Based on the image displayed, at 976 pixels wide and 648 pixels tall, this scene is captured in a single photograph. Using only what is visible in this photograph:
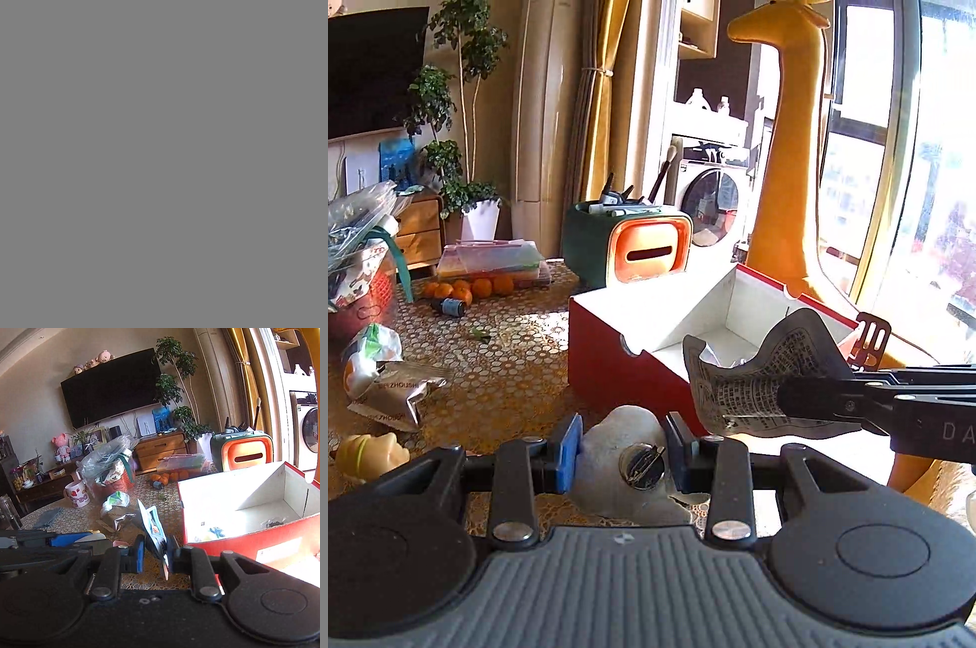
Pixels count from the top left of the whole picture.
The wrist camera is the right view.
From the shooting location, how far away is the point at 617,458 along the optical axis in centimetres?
12.0

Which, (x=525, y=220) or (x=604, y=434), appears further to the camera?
(x=525, y=220)

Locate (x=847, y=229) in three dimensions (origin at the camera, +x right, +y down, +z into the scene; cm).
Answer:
(151.5, -72.1, 253.1)

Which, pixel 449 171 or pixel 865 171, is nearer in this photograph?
pixel 449 171

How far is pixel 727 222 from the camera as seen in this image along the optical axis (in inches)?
90.16

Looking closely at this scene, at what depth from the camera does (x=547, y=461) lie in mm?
94

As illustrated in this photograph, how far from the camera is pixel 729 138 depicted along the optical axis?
2045 mm

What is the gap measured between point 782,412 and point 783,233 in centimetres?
71.5

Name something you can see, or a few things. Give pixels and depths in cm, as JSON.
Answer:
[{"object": "white badge toy", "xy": [622, 461], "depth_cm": 11.7}]

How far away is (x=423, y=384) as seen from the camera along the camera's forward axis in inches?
12.98

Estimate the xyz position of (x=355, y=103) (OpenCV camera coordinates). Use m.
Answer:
(-1.359, -1.062, 1.093)

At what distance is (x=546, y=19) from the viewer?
1263 mm

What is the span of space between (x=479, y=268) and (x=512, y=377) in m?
0.25

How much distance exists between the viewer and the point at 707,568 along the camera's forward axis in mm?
50

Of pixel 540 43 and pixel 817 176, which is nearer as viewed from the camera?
pixel 817 176

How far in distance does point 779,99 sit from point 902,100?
0.52 m

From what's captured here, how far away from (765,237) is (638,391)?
2.094 feet

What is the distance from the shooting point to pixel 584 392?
1.281 ft
